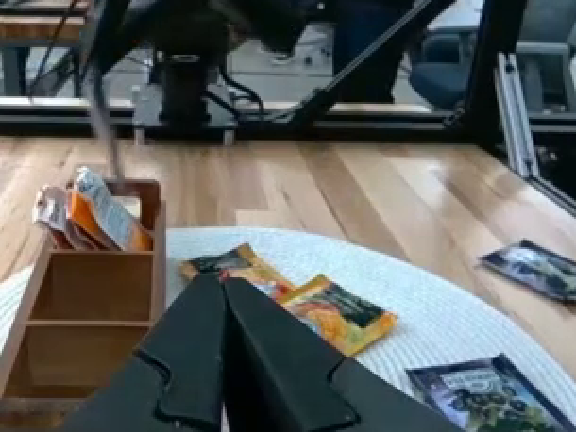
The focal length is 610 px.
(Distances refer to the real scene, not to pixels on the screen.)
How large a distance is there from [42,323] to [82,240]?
86 mm

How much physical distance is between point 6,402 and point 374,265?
1.029 feet

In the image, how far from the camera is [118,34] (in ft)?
1.076

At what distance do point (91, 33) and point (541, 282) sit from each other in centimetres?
36.3

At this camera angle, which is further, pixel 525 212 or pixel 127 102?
pixel 127 102

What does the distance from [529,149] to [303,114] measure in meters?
0.247

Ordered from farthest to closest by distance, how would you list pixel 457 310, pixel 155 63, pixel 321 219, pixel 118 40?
pixel 155 63 > pixel 321 219 > pixel 457 310 > pixel 118 40

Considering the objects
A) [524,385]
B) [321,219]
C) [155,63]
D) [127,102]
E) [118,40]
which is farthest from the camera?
[127,102]

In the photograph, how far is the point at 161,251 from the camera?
38.2 centimetres

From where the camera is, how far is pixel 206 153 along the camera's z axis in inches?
27.12

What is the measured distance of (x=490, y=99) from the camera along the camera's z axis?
2.509ft

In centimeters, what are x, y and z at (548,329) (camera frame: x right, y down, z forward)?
(16.3, 7.2, 42.9)

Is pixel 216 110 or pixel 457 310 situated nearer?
pixel 457 310

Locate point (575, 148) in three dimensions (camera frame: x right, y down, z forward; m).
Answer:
(0.330, -0.081, 0.786)

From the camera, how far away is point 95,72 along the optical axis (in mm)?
334

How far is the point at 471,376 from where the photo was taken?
0.372m

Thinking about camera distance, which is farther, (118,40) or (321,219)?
(321,219)

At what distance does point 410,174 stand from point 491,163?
10.8 cm

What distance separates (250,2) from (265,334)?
11.61 inches

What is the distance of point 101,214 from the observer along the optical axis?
14.75 inches

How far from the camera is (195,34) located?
66.9 centimetres

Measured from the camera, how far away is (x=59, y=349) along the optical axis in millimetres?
298

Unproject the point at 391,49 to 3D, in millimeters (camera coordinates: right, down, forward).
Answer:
(121, -200, 765)
